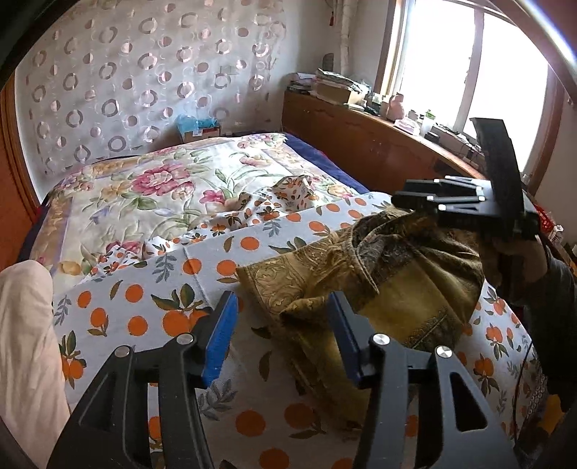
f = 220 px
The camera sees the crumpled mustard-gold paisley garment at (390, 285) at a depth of 150 mm.
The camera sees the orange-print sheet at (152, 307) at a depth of 169 mm.
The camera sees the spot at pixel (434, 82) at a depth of 1061 mm.
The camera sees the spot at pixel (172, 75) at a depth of 1165 mm.
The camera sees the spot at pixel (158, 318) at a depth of 163 mm.
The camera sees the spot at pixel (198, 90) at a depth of 1377 mm.
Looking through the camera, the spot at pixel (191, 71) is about 1233 mm away.
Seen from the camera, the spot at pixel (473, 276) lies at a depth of 129 mm.
